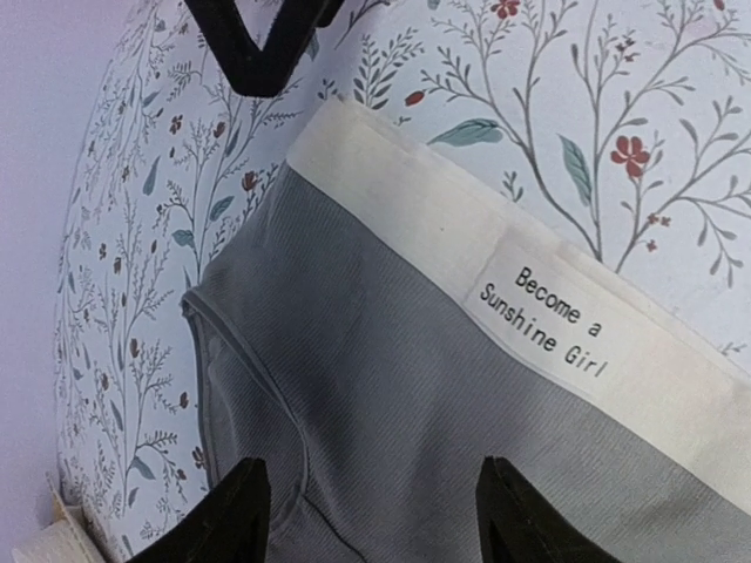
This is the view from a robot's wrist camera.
Q1. What is the distance that the fingertips are from the cream waistband at (552, 305)? Tell me briefly.
A1. The gap between the jaw tips and the cream waistband at (552, 305) is about 8.5 cm.

Q2. What is the distance that the fingertips are from the grey underwear at (345, 374)? Tell me briefly.
A2. The gap between the jaw tips and the grey underwear at (345, 374) is about 8.0 cm.

